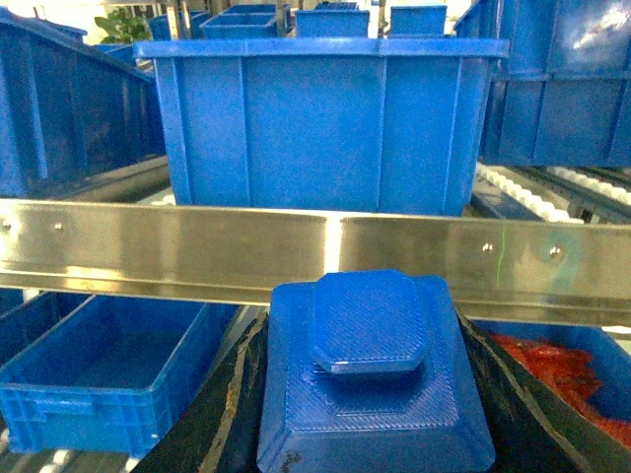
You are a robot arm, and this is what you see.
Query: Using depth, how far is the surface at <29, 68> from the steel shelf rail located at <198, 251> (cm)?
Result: about 25.7 cm
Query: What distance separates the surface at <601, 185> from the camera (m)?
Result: about 0.623 m
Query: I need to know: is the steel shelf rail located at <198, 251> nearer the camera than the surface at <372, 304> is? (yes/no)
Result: no
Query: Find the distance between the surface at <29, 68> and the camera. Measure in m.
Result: about 0.400 m
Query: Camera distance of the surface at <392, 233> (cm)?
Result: about 35.1 cm
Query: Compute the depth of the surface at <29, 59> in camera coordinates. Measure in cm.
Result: about 39.8 cm
